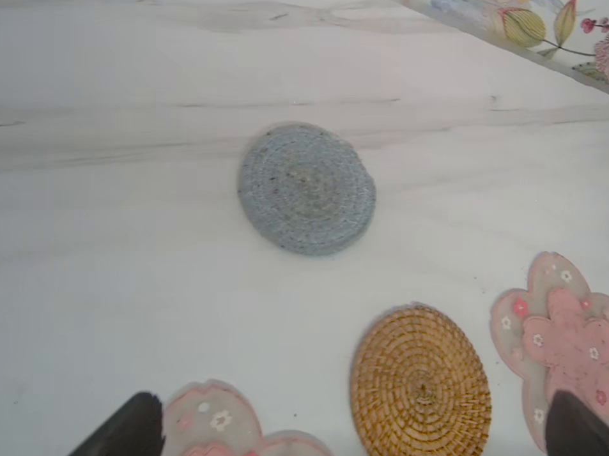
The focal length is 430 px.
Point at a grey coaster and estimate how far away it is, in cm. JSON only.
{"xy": [307, 191], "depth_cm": 34.2}
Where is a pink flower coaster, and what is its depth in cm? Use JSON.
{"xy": [567, 334], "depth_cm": 36.4}
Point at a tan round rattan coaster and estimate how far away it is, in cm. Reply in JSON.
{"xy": [422, 401], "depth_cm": 29.9}
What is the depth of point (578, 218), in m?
0.429
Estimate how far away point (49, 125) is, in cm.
29.7
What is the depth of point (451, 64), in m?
0.464
